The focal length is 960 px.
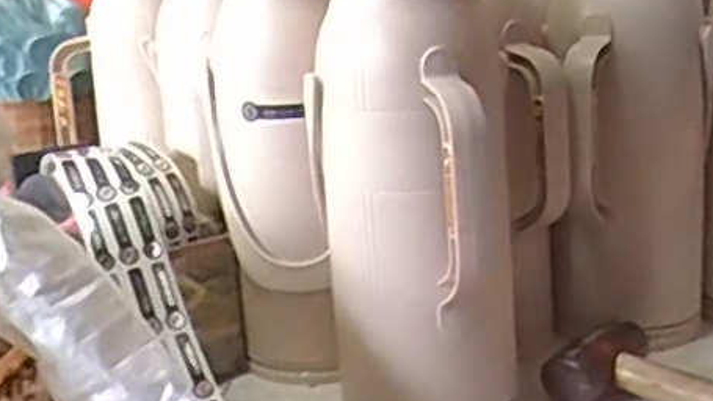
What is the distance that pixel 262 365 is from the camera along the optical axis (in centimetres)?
83.5

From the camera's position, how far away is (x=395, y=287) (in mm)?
659

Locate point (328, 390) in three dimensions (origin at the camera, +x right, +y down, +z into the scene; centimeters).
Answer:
(-2.3, 15.7, 80.1)

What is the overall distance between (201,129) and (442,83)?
0.949ft

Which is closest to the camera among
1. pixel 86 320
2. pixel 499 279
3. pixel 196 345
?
pixel 86 320

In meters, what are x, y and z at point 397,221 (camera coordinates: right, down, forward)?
(0.027, 0.014, 0.646)

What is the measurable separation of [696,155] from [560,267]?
15.0cm

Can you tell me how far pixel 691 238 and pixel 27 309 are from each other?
0.561 meters

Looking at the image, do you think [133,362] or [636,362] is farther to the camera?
[636,362]

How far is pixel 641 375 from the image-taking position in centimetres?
72.2

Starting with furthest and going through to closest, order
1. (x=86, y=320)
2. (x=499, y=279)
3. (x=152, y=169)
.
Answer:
(x=152, y=169) → (x=499, y=279) → (x=86, y=320)

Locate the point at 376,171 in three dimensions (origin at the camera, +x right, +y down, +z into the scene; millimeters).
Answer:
(14, -20, 655)

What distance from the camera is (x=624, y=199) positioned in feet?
2.613

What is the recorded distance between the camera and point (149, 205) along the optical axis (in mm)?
836

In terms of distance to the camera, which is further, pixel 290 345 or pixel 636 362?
pixel 290 345

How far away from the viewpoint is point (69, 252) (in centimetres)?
56.9

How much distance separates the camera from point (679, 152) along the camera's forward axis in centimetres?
80.9

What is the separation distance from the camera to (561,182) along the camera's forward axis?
0.773m

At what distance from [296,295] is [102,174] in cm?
19.3

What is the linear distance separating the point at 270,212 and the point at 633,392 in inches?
12.36

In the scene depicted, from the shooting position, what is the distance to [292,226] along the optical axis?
0.764m

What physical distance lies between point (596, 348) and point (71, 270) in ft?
1.303

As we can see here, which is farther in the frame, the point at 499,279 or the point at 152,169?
the point at 152,169
